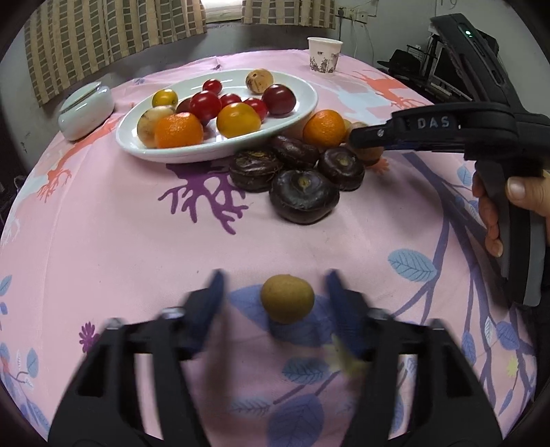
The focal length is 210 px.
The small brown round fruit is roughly 1.0 inches across.
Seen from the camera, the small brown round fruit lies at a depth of 3.7 inches.
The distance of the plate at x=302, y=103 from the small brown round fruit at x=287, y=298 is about 9.2 inches.
